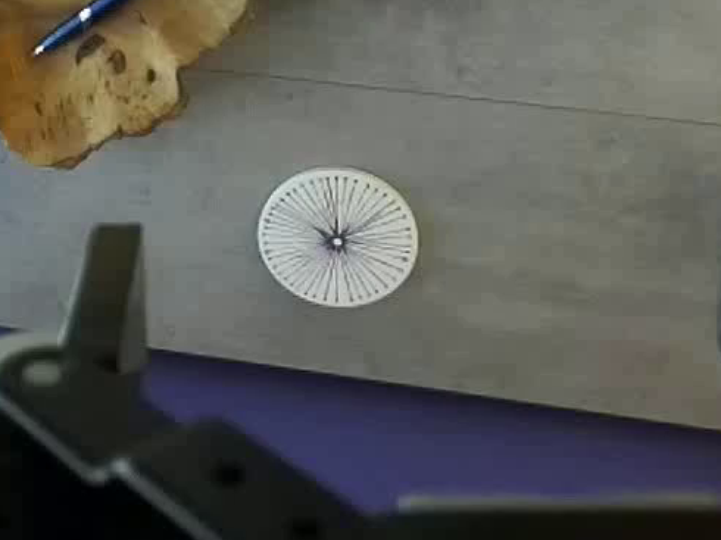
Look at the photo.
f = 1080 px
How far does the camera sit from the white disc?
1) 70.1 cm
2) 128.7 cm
1
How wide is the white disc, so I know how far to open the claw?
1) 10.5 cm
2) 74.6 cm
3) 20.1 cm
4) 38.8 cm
1
